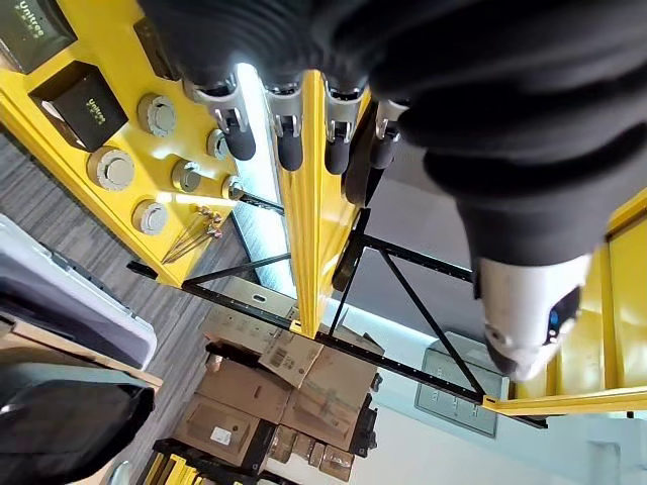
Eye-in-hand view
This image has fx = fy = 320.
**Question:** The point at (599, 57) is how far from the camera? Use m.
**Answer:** 0.042 m

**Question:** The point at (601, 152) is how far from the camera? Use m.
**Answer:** 0.052 m

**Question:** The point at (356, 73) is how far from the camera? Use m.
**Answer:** 0.066 m

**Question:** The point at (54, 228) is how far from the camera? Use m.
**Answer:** 0.759 m

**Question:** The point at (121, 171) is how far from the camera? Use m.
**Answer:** 0.615 m

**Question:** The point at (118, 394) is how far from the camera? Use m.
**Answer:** 0.404 m

